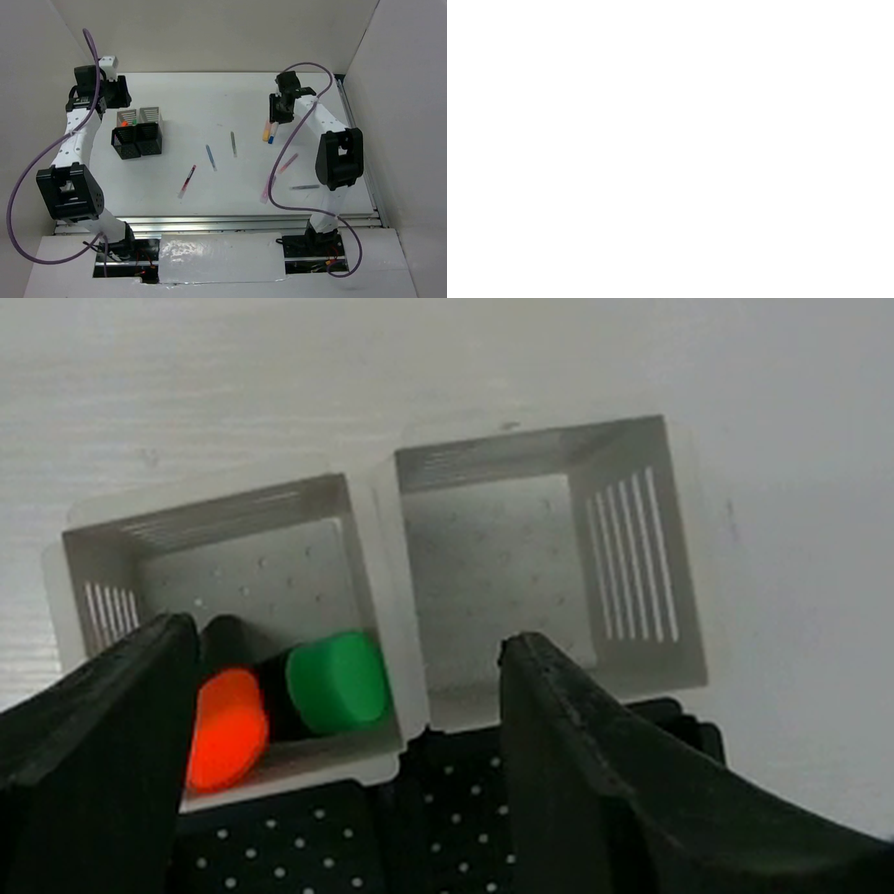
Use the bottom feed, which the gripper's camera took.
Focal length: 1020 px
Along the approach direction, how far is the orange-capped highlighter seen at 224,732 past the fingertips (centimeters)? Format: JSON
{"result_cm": 4.5}
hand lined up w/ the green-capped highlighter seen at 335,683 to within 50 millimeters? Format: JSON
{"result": false}
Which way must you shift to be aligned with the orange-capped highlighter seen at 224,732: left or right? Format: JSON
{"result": "left"}
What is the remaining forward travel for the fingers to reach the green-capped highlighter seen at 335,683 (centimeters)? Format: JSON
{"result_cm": 5.8}
